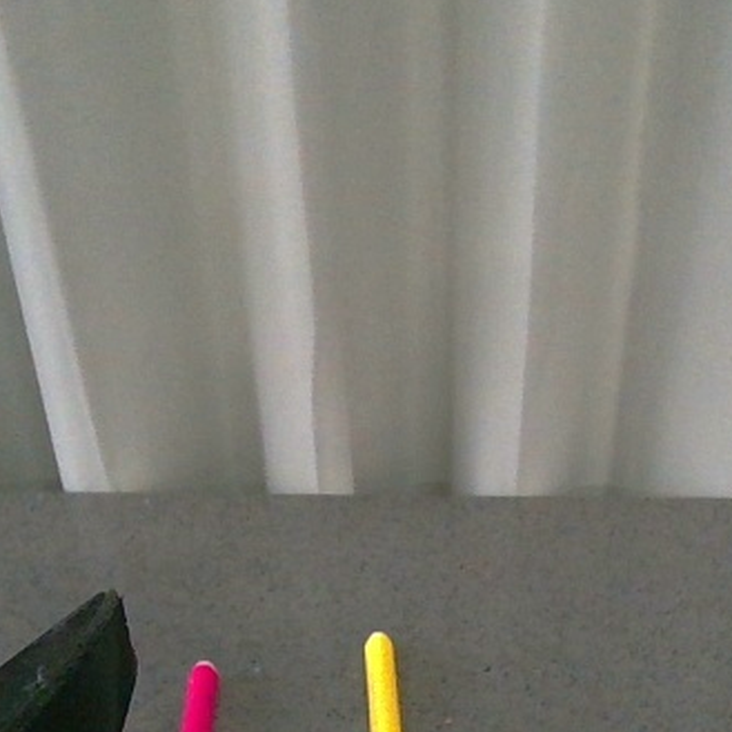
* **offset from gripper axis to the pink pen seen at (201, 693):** 11.7 cm to the left and 28.4 cm down.
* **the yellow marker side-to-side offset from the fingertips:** 2.0 cm to the left.
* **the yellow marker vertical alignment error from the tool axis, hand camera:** 28.1 cm down.
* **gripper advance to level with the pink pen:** 25.4 cm.
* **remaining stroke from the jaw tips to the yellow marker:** 23.4 cm.
